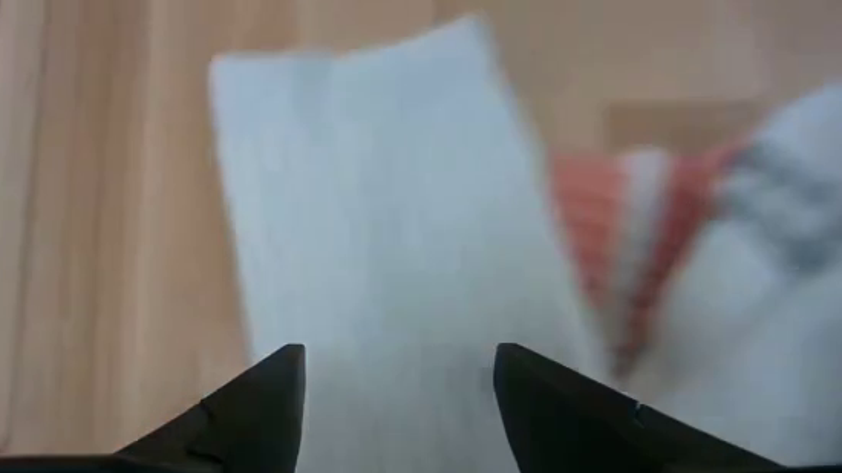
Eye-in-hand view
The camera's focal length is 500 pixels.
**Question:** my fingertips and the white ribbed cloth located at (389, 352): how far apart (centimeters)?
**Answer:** Approximately 2.1 cm.

